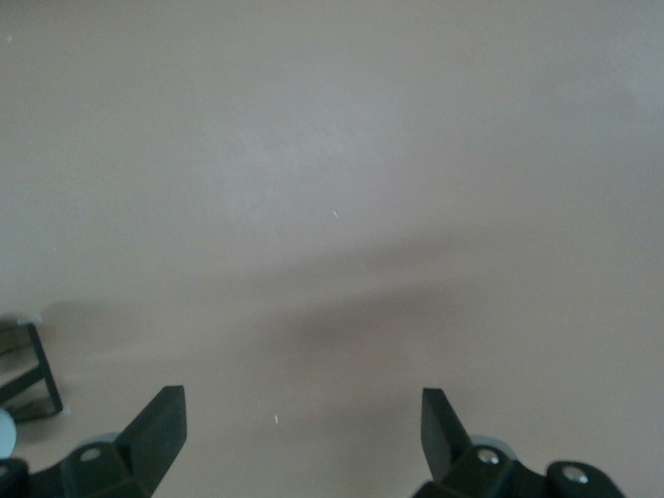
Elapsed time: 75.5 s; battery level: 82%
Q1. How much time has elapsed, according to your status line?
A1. The elapsed time is 75.5 s.

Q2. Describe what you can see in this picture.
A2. Two black gripper fingers reach in from the bottom edge over a mostly empty, pale greyish surface, with part of a black frame-like object at the left edge.

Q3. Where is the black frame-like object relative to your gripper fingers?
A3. To the left of them

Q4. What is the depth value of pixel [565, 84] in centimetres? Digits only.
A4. 51.1

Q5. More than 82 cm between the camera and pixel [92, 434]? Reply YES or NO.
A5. NO

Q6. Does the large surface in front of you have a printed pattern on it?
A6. No, it looks plain, with only soft shadows and a few tiny light specks.

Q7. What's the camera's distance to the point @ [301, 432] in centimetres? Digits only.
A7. 56.4

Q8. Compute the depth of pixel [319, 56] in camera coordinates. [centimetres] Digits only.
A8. 49.8

